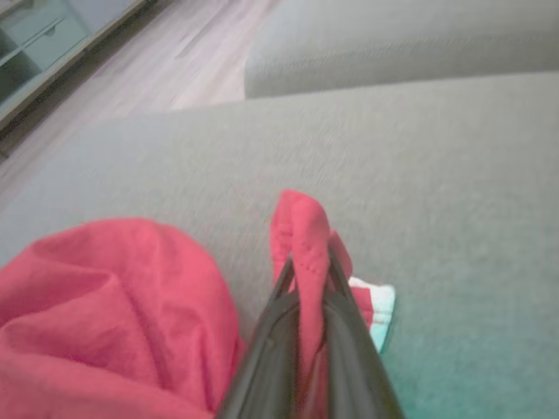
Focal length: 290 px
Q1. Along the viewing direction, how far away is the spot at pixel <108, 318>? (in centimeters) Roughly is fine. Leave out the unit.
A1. 13

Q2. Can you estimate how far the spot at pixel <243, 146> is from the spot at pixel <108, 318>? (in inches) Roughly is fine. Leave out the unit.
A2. 7

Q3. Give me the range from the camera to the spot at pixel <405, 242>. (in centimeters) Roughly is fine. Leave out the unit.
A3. 15

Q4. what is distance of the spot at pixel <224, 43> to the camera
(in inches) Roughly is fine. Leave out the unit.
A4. 62

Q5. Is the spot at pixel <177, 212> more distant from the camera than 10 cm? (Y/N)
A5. Y.

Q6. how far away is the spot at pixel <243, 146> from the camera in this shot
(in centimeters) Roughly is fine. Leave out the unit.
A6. 27

